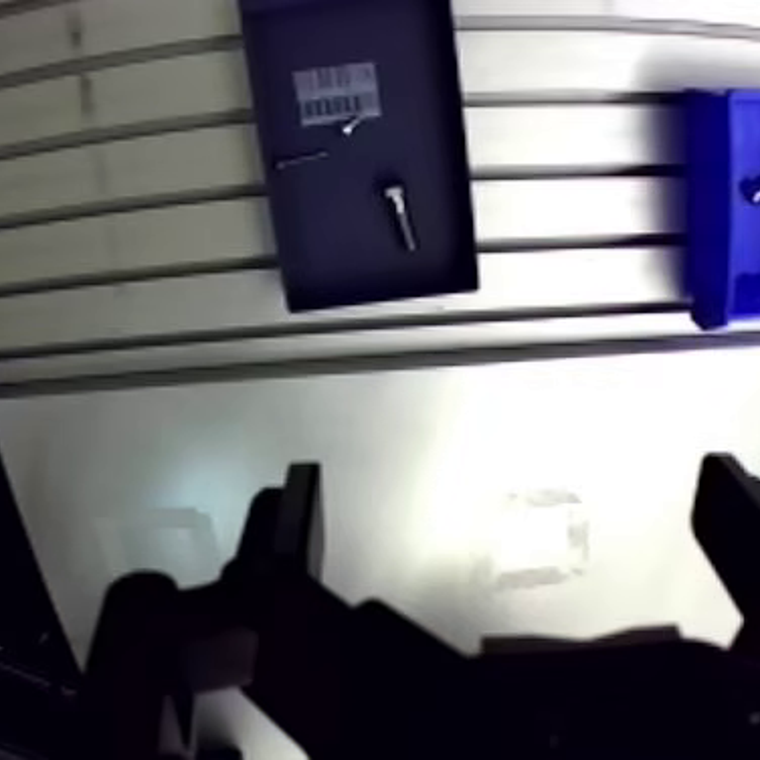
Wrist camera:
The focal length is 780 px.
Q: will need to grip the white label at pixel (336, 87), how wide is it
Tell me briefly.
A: Maybe 4.9 centimeters.
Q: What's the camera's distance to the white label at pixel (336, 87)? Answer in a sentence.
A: It's about 46.0 centimeters away.
